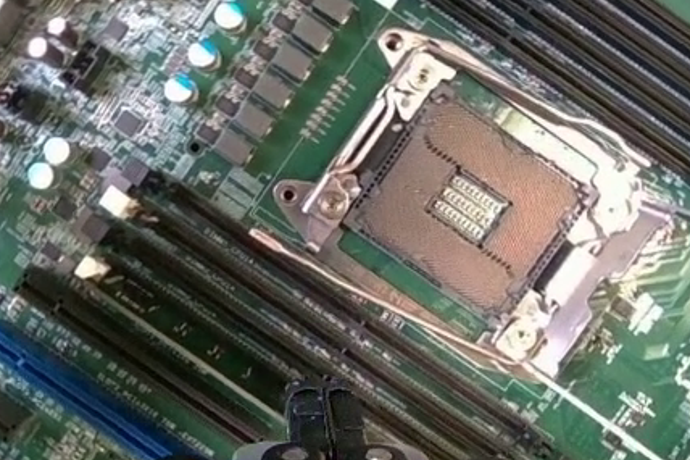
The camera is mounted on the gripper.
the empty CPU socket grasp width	58mm
